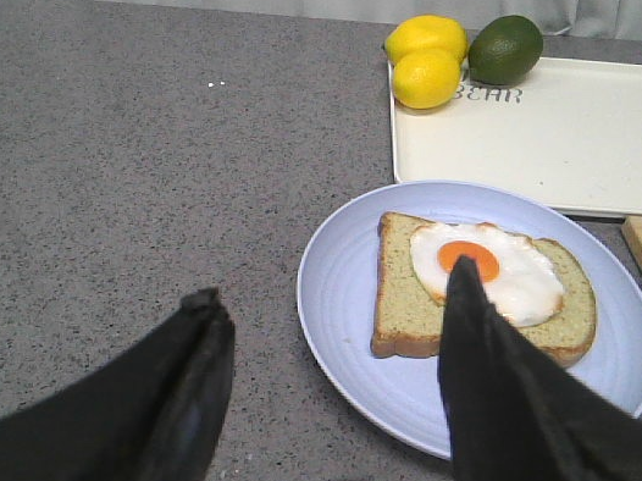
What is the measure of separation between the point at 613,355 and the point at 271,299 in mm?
222

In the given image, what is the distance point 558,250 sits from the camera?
419 mm

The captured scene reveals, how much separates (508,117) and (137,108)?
363mm

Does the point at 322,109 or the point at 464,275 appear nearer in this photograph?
the point at 464,275

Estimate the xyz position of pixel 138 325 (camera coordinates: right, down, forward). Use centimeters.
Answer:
(-11.6, 5.3, 39.3)

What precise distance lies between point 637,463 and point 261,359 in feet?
1.053

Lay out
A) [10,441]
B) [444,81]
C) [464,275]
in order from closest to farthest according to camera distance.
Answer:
[10,441]
[464,275]
[444,81]

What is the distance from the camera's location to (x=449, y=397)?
0.383 feet

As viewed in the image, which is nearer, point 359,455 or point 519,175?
point 359,455

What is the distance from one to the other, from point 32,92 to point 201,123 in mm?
172

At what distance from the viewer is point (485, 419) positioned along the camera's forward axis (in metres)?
0.098

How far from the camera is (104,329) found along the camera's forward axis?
15.34 inches

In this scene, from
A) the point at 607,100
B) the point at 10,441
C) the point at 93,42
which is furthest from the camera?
the point at 93,42

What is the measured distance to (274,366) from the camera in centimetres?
37.3

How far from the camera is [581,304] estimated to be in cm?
38.6

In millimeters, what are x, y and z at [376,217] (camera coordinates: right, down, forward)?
(41, -17, 443)

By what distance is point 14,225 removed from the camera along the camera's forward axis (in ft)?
1.486

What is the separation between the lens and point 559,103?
61.2 centimetres

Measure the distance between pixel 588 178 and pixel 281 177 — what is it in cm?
27.1

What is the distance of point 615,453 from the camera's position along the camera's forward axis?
6.9 centimetres

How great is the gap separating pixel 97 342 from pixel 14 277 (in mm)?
86

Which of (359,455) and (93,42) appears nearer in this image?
(359,455)

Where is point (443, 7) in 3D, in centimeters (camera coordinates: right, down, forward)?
(15.4, -29.2, 73.0)
